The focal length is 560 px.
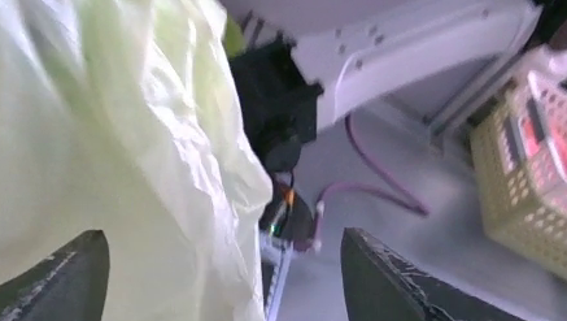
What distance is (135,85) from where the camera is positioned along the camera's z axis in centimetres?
12.3

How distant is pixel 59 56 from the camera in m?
0.121

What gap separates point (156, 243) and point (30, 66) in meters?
0.050

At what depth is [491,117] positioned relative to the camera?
30.33 inches

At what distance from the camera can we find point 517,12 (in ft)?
1.456

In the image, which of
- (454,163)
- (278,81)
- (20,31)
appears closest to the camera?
(20,31)

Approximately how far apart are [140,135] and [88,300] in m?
0.039

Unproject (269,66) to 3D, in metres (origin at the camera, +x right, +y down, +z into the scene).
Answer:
(-0.012, -0.072, 0.435)

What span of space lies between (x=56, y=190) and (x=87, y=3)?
0.045 metres

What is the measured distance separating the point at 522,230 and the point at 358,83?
1.112 ft

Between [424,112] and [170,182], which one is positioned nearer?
[170,182]

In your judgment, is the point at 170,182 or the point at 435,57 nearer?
the point at 170,182

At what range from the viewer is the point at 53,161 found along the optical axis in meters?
0.126

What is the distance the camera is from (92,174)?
129mm

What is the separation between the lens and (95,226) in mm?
133

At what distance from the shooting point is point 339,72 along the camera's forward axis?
1.405 feet

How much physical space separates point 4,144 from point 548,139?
0.632m

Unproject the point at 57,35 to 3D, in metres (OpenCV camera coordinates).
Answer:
(-0.050, -0.028, 0.120)

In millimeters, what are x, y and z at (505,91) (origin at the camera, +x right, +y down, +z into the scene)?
(288, -90, 764)

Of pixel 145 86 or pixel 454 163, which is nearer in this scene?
pixel 145 86

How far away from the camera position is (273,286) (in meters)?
0.484

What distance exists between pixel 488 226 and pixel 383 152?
0.495 ft

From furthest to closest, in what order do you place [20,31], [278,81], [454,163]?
[454,163]
[278,81]
[20,31]
